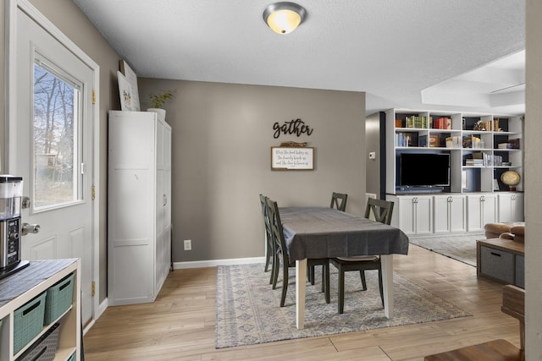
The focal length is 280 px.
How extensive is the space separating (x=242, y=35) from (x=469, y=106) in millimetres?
4511

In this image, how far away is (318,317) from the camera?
2311mm

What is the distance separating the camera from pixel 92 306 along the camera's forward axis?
2.29 metres

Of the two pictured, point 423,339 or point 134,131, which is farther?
point 134,131

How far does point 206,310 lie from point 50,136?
1.77 meters

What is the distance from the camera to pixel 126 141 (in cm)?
256

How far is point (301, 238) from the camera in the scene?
211cm

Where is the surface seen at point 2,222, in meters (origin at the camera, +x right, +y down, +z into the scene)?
(-1.06, 0.17, 1.12)

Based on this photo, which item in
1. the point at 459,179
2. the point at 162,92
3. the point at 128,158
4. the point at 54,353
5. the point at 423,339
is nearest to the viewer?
the point at 54,353

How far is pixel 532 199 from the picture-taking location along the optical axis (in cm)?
53

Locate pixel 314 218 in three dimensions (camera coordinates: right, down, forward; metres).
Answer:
(0.43, 0.38, 2.80)

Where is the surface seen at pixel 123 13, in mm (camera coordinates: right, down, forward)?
(-1103, -1252, 2121)

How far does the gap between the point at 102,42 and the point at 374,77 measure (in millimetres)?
2905

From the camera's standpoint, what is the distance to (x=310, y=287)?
290 cm

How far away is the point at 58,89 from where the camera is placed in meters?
1.85

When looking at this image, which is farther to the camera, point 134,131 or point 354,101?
point 354,101

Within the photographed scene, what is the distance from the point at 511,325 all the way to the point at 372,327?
110 cm

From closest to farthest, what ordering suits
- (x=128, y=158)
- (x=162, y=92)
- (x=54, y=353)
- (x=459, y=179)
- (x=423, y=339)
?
1. (x=54, y=353)
2. (x=423, y=339)
3. (x=128, y=158)
4. (x=162, y=92)
5. (x=459, y=179)

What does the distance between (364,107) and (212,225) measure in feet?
8.81

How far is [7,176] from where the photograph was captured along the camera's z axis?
1134 mm

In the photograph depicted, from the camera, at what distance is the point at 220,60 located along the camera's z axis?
116 inches

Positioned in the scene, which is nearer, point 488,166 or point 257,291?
point 257,291

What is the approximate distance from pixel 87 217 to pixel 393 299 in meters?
2.62
